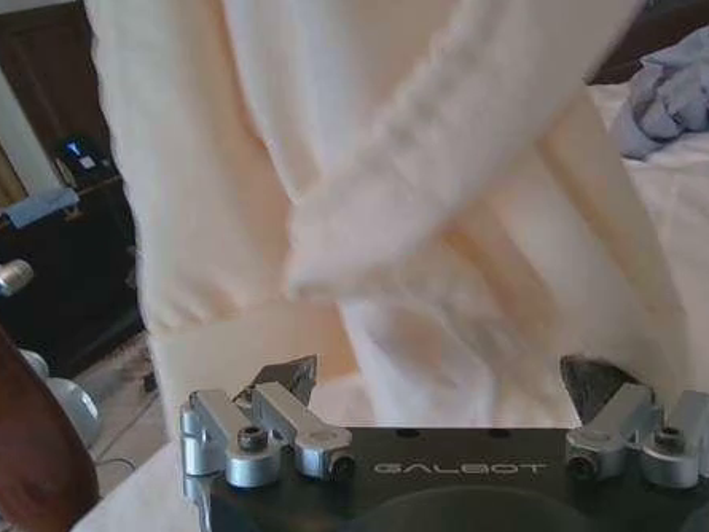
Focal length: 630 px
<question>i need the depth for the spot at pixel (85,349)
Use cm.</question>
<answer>around 315.3 cm</answer>
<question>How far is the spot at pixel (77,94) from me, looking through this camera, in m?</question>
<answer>around 4.701 m</answer>
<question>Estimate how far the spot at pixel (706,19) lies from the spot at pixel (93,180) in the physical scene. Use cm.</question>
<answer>around 302.3 cm</answer>
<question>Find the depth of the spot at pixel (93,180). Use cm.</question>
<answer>around 334.7 cm</answer>
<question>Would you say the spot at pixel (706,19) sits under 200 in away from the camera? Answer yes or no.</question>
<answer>yes</answer>
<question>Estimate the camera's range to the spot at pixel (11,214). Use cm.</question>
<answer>around 290.6 cm</answer>
